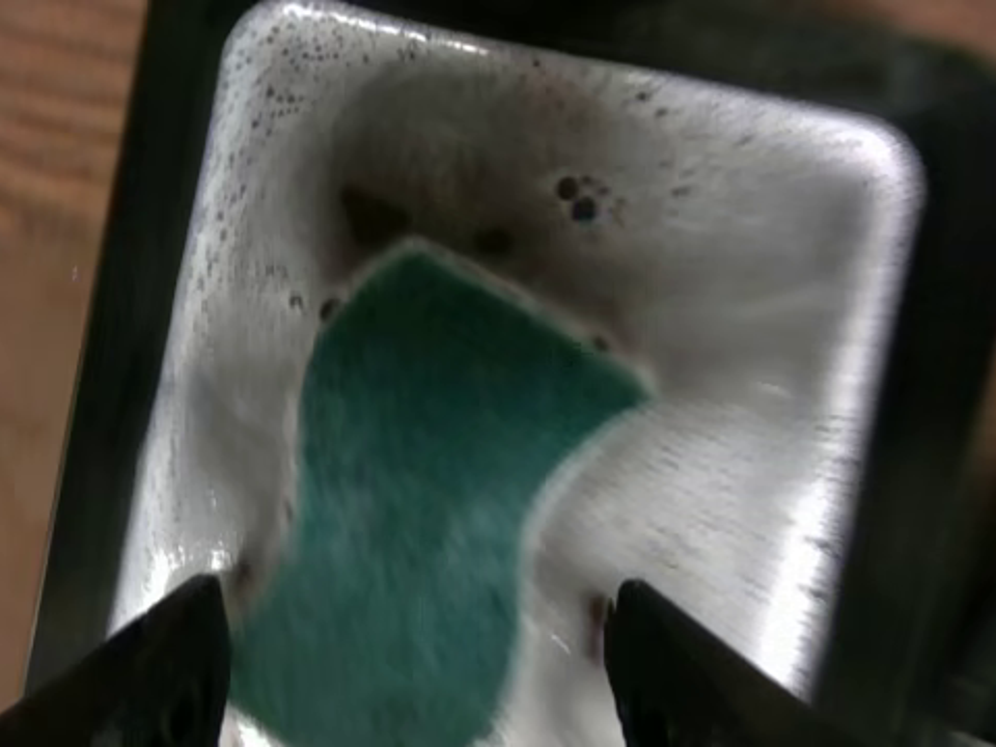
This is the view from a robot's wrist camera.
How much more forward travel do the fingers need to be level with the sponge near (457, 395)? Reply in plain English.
The sponge near (457, 395) is 2.5 inches ahead.
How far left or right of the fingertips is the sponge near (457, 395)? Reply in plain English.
Estimate: 0.4 inches to the right.
